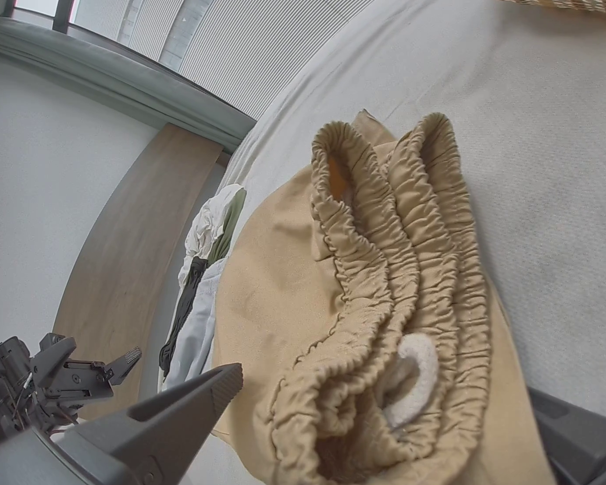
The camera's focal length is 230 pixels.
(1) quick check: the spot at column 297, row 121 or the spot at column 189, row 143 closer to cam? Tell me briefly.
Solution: The nearer one is the spot at column 297, row 121.
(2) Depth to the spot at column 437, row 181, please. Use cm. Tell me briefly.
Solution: Maybe 7.4 cm.
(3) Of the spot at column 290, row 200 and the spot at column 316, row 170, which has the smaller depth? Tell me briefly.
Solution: The spot at column 316, row 170, I think.
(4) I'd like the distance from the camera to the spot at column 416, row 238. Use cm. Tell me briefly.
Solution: About 7.3 cm.
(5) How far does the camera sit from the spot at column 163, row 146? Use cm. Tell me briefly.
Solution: The camera is 115.5 cm from the spot at column 163, row 146.
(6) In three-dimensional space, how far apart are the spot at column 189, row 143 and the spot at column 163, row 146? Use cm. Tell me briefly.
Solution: Just about 15.6 cm.
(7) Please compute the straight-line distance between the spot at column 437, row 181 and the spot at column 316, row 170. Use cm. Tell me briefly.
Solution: It comes to 4.7 cm.
